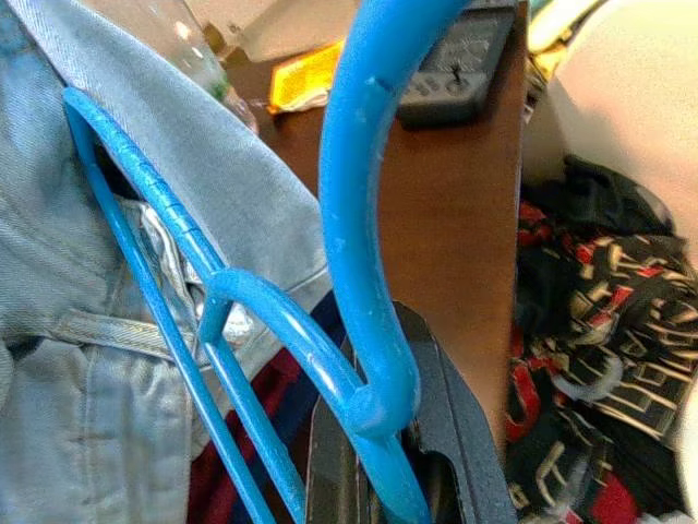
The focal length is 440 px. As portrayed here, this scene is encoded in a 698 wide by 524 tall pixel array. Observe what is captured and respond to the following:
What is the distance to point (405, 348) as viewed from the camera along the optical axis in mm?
60

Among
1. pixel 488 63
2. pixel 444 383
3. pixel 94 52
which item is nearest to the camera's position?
pixel 444 383

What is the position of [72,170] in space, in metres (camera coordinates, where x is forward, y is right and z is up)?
(0.165, -0.104, 0.032)

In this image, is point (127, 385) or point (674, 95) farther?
point (674, 95)

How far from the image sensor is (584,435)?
1.357 ft

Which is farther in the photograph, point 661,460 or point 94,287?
point 661,460

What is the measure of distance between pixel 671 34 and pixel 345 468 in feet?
1.601

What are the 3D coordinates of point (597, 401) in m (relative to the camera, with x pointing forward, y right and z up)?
(0.418, 0.235, -0.138)

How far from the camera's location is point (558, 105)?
51.1 centimetres

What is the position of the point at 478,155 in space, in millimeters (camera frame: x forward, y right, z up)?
(389, 113, 89)

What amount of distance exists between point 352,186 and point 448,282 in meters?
0.276

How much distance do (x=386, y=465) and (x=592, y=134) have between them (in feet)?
1.755

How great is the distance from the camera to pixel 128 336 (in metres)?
0.173

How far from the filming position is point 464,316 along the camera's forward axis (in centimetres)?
30.0

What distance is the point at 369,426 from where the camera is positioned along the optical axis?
0.062 m

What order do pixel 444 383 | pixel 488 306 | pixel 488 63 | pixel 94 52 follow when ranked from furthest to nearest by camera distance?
pixel 488 63 → pixel 488 306 → pixel 94 52 → pixel 444 383

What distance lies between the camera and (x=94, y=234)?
17.2 centimetres

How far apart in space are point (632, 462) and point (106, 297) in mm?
448

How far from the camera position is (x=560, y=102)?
50.8 cm

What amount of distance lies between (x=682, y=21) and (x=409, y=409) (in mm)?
479

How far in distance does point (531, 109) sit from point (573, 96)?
52 mm

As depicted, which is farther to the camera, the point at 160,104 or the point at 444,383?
the point at 160,104

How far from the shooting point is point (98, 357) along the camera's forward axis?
6.72 inches
